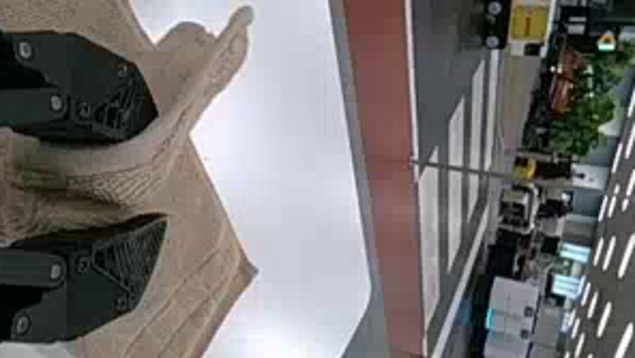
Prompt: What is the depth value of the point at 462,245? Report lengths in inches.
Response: Around 250.2 in

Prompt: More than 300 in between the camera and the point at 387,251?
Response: No

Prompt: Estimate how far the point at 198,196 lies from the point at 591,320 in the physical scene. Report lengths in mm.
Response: Around 12069 mm

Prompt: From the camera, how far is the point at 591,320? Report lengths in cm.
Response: Around 1022.0 cm

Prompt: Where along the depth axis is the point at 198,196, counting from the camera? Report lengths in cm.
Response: Around 39.4 cm

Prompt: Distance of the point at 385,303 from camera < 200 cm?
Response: No

